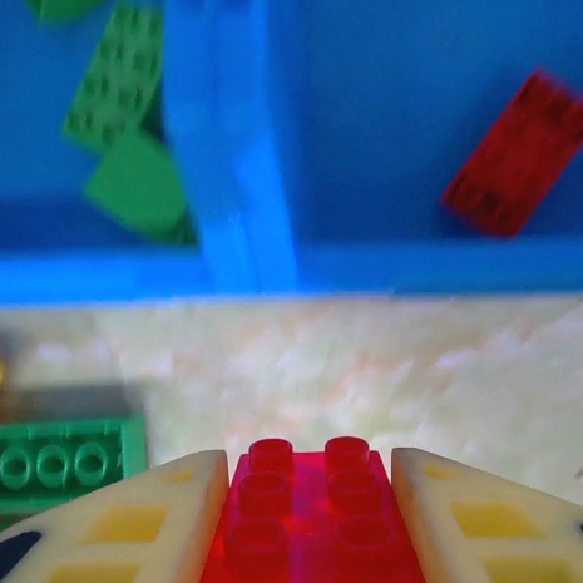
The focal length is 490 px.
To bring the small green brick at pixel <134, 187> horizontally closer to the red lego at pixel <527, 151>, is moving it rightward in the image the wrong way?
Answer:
No
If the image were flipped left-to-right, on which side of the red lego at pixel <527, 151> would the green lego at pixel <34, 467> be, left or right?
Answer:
Right
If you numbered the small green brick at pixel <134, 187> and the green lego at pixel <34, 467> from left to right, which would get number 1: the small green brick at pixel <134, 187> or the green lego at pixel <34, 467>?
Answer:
The green lego
